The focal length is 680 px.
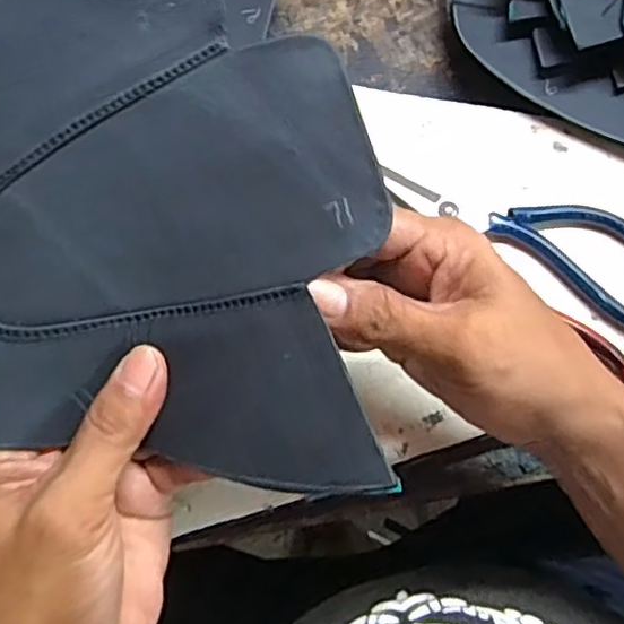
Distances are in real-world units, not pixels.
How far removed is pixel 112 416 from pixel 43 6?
141 mm

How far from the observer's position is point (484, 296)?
244 millimetres

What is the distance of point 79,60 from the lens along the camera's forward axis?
0.221m

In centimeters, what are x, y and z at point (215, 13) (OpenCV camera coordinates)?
(-3.6, -10.9, 22.8)

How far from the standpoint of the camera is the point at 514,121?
392 mm

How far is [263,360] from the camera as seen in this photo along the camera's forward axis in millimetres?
247

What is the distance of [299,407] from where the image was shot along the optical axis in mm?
237

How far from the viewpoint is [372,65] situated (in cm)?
42.9

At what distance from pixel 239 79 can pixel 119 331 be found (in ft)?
0.334

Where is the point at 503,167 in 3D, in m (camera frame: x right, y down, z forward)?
(0.111, -0.086, 0.382)

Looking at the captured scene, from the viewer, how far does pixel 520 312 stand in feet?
0.802

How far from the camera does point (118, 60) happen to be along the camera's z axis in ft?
0.739

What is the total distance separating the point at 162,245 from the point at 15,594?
114 mm

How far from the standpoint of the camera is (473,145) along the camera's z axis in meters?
0.385

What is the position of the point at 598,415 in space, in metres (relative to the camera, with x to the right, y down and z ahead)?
(0.103, 0.033, 0.258)

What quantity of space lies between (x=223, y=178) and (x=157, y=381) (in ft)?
0.250

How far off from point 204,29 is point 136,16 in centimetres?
2.4

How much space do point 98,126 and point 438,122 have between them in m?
0.224
